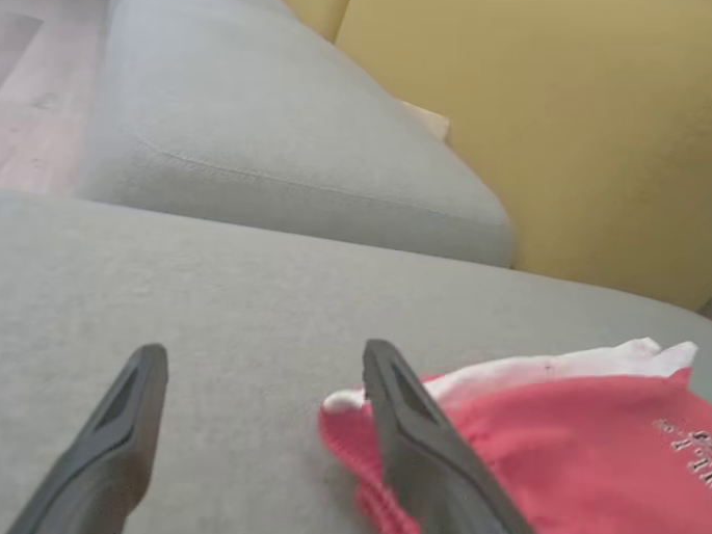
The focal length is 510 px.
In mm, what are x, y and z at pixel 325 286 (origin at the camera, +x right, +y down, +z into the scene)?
(-20, 12, 326)

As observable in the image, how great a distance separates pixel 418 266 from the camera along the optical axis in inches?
16.12

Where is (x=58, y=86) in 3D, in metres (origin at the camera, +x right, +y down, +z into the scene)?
(-0.877, -0.545, 1.418)

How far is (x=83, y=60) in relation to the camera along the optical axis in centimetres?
167.8

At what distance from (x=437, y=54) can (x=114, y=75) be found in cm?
65.1

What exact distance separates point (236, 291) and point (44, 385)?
0.123 m

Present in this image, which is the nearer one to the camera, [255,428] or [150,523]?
[150,523]

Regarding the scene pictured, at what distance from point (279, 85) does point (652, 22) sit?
48.1 cm

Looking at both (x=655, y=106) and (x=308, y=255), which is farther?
(x=655, y=106)

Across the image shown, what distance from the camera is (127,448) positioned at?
69 mm

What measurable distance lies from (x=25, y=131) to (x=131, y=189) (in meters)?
0.862

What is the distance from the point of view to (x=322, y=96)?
0.802 m

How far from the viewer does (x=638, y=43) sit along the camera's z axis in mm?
720

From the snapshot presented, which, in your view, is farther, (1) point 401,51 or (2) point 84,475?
(1) point 401,51

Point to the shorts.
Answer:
(636, 499)

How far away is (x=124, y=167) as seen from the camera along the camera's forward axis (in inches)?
20.45

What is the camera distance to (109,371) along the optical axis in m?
0.197

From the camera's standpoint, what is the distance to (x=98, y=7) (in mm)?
2386
